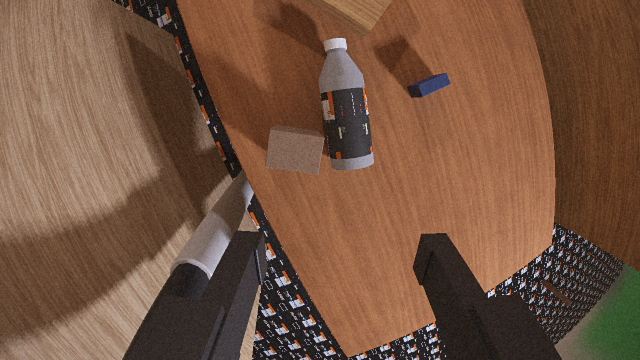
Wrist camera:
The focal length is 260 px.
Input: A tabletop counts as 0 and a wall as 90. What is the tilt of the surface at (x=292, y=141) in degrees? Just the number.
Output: 0
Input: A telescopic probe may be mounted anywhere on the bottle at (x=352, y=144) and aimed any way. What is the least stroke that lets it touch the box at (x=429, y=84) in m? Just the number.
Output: 0.078
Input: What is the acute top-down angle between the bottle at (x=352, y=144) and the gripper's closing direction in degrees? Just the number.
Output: 80
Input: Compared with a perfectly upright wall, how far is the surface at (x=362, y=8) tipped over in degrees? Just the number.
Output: 90
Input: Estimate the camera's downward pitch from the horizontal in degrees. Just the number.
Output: 74
